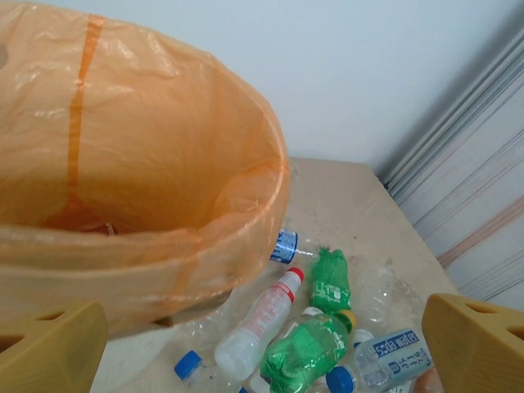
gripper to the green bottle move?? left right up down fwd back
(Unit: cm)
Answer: You'd move 6.5 cm to the right, 25.5 cm down and 18.8 cm forward.
